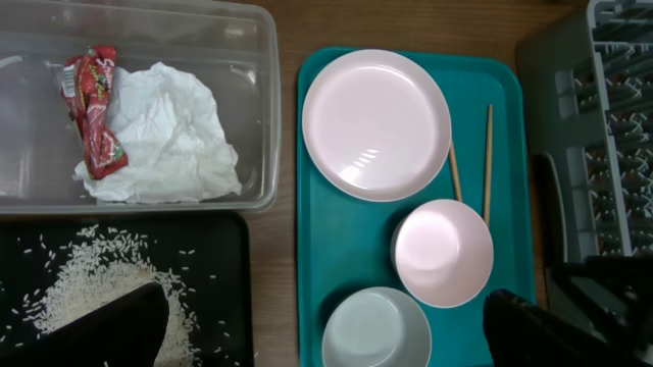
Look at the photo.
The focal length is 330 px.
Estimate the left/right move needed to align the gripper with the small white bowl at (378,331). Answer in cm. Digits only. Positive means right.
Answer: +6.0
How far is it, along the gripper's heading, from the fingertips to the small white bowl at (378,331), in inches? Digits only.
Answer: 8.0
